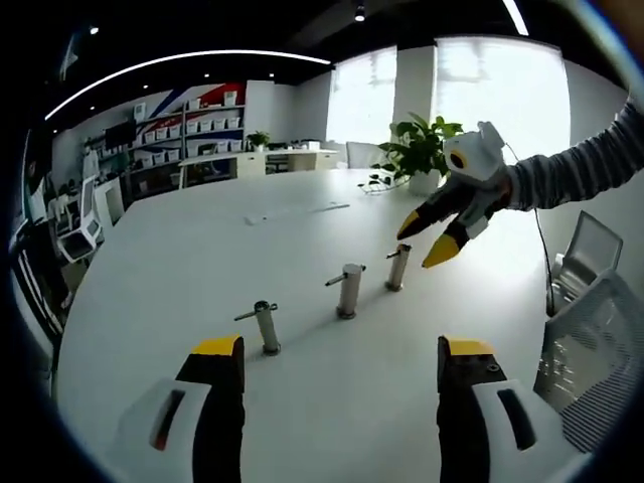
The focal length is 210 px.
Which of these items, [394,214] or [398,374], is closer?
[398,374]

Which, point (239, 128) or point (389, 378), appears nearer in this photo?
point (389, 378)

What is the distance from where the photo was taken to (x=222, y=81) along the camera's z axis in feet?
11.437

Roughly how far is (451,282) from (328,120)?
4540 millimetres

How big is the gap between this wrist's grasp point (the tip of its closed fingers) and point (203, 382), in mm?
80

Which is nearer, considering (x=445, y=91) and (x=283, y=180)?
(x=283, y=180)

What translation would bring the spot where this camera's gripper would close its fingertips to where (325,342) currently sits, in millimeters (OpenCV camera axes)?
(-14, 43, 92)

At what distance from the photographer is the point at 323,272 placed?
321mm

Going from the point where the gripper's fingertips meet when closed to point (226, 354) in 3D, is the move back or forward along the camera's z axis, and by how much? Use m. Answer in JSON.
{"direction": "back", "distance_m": 0.039}

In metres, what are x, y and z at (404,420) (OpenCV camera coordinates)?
(0.058, 0.149, 0.130)

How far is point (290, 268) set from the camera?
32.3cm

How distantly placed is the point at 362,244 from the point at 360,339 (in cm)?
22.5

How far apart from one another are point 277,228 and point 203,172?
438.2cm

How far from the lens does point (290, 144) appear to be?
3.578m

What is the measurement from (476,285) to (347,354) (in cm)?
26.2

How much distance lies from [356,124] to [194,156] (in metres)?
3.674

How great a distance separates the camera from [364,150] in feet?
5.700

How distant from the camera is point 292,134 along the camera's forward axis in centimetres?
506.8

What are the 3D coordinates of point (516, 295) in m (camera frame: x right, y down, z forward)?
(0.335, 0.091, 0.282)

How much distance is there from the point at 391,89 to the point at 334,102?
4.888 feet

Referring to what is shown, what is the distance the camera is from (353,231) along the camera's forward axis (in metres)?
0.458

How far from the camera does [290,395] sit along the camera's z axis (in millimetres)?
149

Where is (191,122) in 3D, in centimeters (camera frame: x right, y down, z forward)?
(-331.3, -284.6, 343.9)

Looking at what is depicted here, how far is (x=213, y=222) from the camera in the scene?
0.456m

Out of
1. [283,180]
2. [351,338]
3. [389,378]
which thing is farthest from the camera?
[283,180]

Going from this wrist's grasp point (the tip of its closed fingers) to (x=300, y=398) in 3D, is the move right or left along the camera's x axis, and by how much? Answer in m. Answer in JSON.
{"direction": "left", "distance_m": 0.034}

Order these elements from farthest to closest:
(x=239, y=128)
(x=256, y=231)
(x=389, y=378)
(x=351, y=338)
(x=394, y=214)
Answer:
(x=239, y=128)
(x=394, y=214)
(x=256, y=231)
(x=351, y=338)
(x=389, y=378)
